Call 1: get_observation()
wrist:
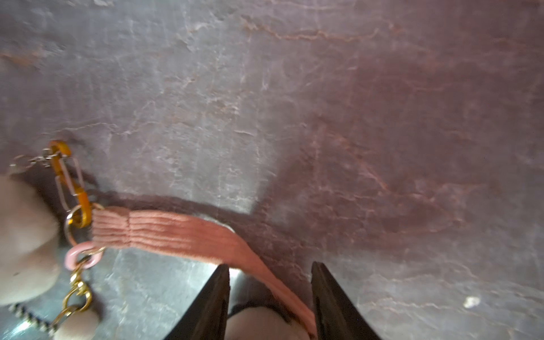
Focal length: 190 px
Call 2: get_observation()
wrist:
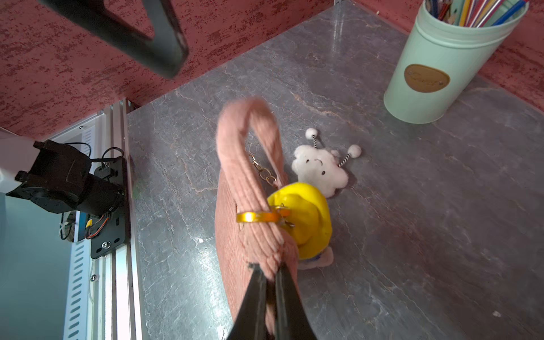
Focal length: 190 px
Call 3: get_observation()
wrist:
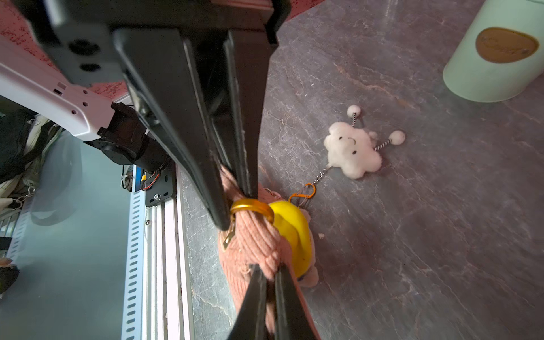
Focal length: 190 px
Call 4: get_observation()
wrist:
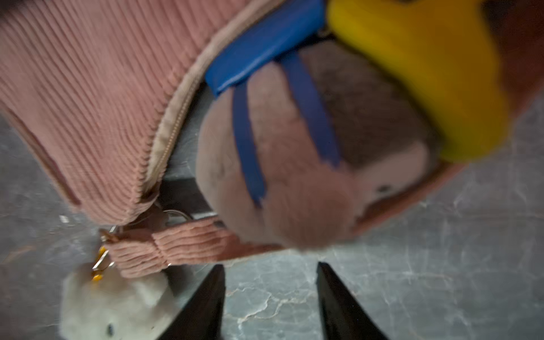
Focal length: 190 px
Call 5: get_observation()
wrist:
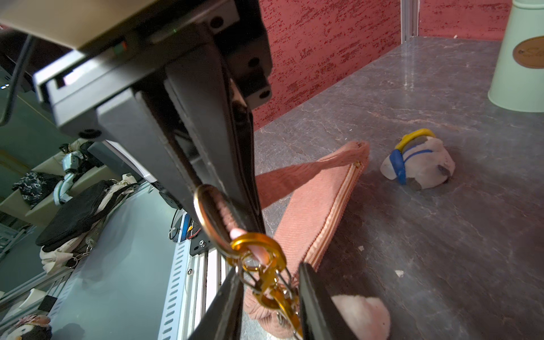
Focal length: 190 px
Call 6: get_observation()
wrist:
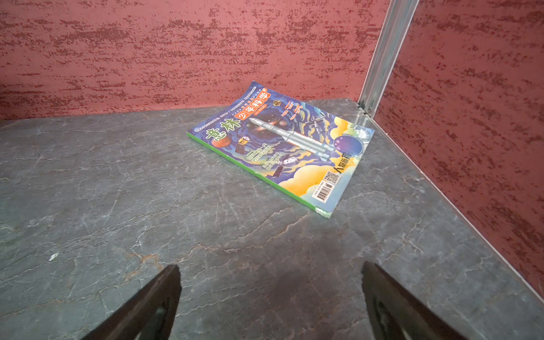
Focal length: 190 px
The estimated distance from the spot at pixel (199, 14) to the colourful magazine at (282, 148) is 259 millimetres.
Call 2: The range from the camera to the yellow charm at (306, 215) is 144 millimetres.
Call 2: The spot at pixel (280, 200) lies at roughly 158 millimetres from the camera.
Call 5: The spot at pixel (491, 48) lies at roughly 412 millimetres from the camera.
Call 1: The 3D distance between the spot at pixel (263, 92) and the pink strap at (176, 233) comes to 89 millimetres.
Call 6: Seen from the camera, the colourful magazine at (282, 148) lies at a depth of 300 millimetres.
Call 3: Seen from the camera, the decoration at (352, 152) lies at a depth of 299 millimetres.
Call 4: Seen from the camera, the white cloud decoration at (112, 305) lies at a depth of 119 millimetres.
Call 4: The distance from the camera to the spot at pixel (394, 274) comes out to 108 millimetres.
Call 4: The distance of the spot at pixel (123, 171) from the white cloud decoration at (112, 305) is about 84 millimetres.
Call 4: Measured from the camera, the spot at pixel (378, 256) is 107 millimetres away.
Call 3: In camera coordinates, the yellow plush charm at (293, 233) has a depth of 142 millimetres.
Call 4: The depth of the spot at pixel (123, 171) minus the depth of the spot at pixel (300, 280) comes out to -22 millimetres.
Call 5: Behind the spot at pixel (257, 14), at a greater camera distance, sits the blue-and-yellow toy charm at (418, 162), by 172 millimetres.
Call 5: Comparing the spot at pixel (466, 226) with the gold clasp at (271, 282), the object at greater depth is the spot at pixel (466, 226).
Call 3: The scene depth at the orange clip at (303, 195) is 323 millimetres.
